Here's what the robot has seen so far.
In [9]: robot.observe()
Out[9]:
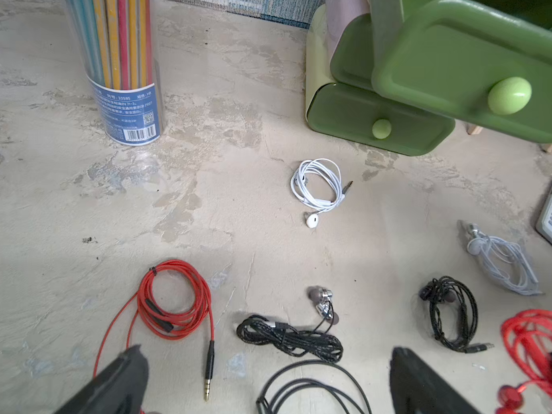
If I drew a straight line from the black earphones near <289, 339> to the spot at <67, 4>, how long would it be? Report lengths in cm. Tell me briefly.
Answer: Approximately 29.5 centimeters.
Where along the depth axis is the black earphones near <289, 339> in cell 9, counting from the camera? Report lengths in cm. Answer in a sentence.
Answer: I'd estimate 22.9 centimeters.
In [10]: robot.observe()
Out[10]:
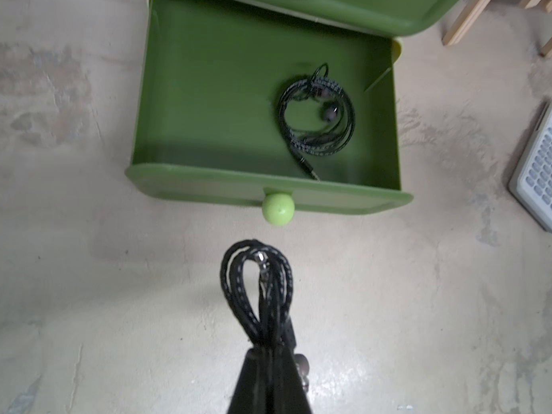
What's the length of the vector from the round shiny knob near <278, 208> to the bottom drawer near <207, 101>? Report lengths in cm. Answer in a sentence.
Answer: I'd say 11.2 centimeters.
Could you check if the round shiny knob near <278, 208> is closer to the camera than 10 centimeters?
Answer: nope
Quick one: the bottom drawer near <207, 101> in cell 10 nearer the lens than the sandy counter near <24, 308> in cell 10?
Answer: nope
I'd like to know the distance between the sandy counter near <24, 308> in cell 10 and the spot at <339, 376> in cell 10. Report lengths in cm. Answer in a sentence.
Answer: My estimate is 22.8 centimeters.
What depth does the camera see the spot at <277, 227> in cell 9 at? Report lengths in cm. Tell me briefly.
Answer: Depth: 29.5 centimeters.
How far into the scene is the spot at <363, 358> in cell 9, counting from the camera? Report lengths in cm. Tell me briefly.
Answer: Estimated at 25.0 centimeters.
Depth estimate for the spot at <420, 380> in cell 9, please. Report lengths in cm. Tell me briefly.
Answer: Estimated at 8.3 centimeters.
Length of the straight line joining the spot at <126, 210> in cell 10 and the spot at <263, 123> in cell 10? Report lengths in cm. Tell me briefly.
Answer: roughly 12.8 centimeters
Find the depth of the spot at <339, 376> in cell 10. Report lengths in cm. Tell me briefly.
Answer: Depth: 21.6 centimeters.
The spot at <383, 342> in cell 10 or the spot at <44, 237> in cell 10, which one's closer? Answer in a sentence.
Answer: The spot at <44, 237> in cell 10 is nearer the lens.
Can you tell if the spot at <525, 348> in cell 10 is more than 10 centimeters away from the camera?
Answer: yep
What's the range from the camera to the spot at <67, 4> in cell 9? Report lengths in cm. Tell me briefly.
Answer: 19.1 centimeters from the camera.
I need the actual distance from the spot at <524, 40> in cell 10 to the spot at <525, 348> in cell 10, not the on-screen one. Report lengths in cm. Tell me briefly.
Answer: Straight line: 38.3 centimeters.
